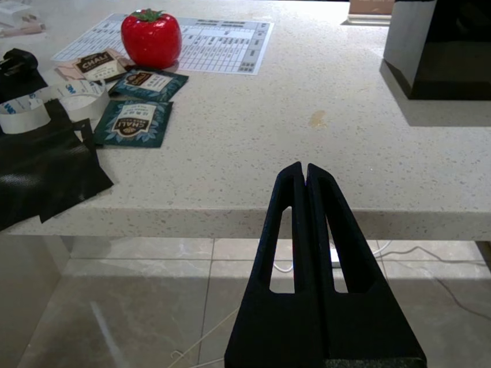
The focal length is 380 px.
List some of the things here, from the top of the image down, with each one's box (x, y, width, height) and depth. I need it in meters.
1. red tomato: [121, 9, 61, 60]; 0.489 m
2. white printed paper sheet: [52, 14, 221, 61]; 0.596 m
3. green tea bag packet: [111, 69, 78, 33]; 0.473 m
4. green tea bag packet: [94, 100, 79, 48]; 0.409 m

